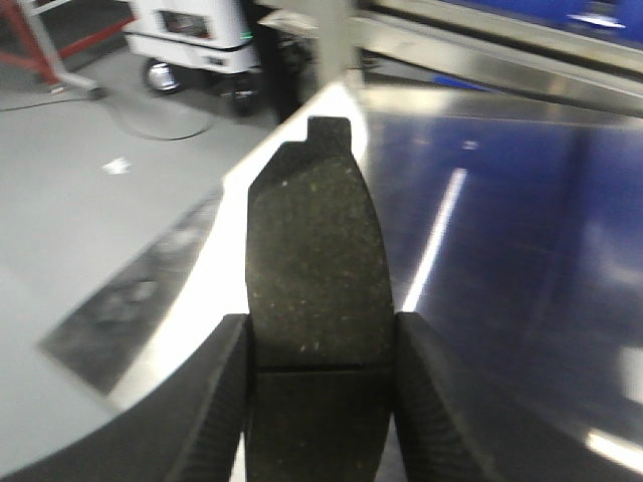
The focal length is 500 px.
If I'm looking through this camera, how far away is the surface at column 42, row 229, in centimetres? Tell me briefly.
The z-distance from the camera to the surface at column 42, row 229 is 183.4cm.
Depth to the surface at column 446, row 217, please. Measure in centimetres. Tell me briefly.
The z-distance from the camera to the surface at column 446, row 217 is 46.0cm.
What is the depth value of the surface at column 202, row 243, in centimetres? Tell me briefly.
The z-distance from the camera to the surface at column 202, row 243 is 46.8cm.
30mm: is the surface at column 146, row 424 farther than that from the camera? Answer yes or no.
Yes.
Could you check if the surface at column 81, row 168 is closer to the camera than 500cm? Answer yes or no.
Yes.
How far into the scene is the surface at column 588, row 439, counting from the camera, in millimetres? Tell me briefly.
In this image, the depth of the surface at column 588, row 439 is roughly 306mm.
